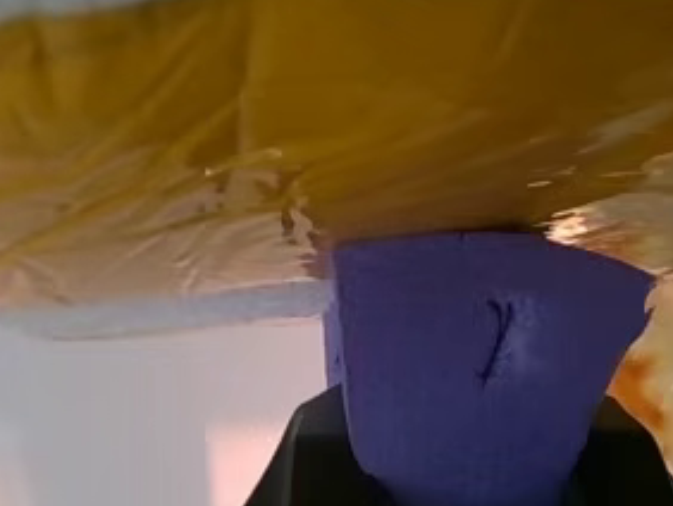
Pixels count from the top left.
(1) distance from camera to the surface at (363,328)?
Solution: 0.066 m
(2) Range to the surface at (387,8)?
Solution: 0.047 m
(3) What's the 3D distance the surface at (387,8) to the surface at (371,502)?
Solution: 0.037 m
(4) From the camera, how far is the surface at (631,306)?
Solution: 0.067 m
